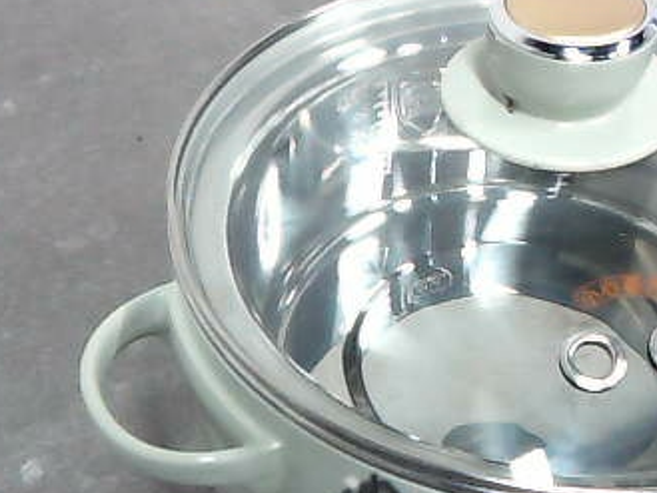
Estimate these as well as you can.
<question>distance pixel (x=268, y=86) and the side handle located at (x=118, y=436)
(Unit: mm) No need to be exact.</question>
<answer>150 millimetres.</answer>
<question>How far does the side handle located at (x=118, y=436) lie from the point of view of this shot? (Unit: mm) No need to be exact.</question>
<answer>243 millimetres.</answer>
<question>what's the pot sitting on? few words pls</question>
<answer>a grey surface</answer>
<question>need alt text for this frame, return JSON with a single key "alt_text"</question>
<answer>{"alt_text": "Pale green pot with a clear glass lid, partly cut off by the frame, on a grey surface"}</answer>
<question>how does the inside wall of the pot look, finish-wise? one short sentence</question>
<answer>It's shiny, smooth metal with bright streaky reflections.</answer>
